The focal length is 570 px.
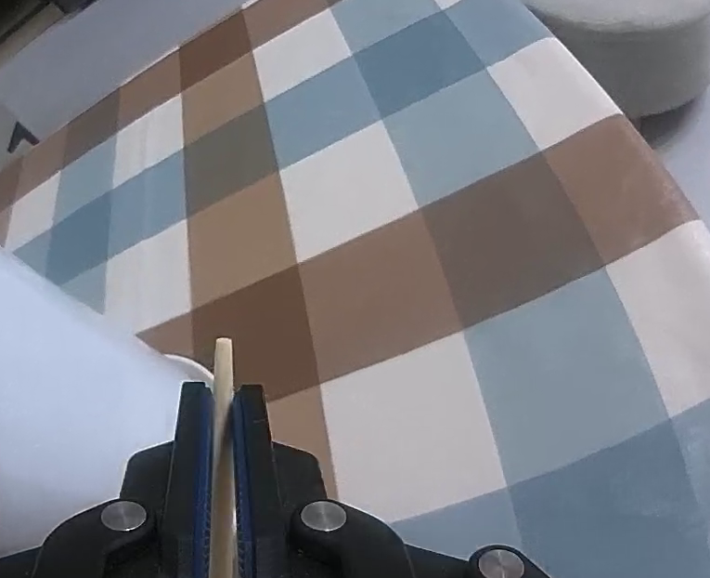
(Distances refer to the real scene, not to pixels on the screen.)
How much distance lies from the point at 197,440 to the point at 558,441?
0.14 m

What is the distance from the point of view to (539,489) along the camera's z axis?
186 millimetres

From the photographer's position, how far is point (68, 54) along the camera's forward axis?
1.46 meters

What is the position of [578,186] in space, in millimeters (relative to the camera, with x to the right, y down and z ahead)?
(98, -41, 231)

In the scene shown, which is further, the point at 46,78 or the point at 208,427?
the point at 46,78

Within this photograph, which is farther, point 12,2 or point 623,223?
point 12,2

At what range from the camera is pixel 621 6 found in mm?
473

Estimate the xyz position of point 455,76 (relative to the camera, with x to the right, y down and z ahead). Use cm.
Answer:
(5.7, -11.0, 28.7)

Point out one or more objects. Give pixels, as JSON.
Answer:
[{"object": "single chopstick", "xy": [220, 545]}]

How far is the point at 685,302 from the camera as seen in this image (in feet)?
0.63

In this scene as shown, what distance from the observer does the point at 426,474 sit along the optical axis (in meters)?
0.20

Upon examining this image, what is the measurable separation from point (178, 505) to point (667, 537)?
0.534ft

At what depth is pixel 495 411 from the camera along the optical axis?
205mm

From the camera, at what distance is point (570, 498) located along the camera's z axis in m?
0.18

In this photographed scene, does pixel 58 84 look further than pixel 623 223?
Yes

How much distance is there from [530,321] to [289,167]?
15.9cm

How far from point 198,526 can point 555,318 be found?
0.551 ft

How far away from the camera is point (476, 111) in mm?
270
